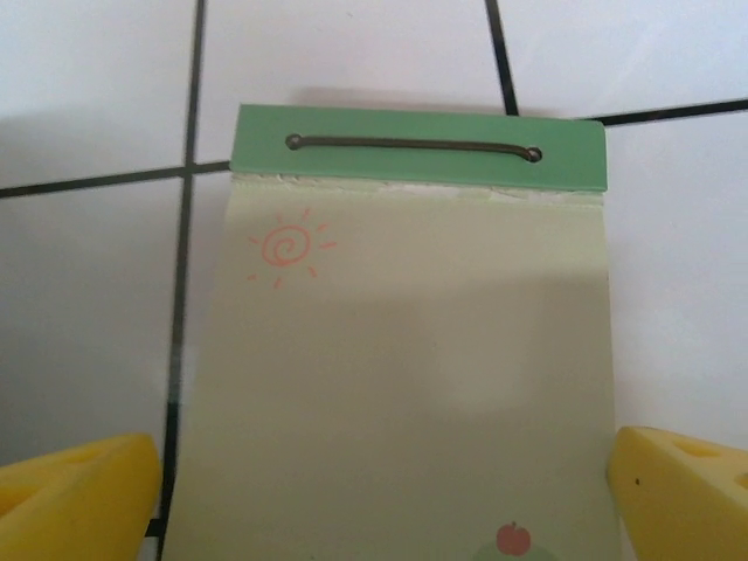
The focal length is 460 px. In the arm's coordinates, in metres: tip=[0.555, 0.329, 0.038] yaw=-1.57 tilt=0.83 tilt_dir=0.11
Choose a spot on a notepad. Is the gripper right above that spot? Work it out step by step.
Notepad: at (403, 390)
Spot straight below the gripper: (385, 455)
Offset right in the image ≈ 0.004 m
Offset up in the image ≈ 0.013 m
Image right, in the arm's axes = (cos(yaw), sin(yaw)) = (cos(-1.57), sin(-1.57)) = (0.001, -1.000)
Image up, in the arm's axes = (-sin(yaw), cos(yaw)) = (1.000, 0.001)
Move = offset right * image right + offset up * image up = 0.004 * (0.001, -1.000) + 0.013 * (1.000, 0.001) = (0.013, -0.004) m
New position = tip + move = (0.555, 0.329) + (0.013, -0.004) = (0.568, 0.325) m
Distance to move = sqrt(0.013^2 + (-0.004)^2) = 0.014 m
Lined up (within 0.02 m)? 0.014 < 0.02, so yes
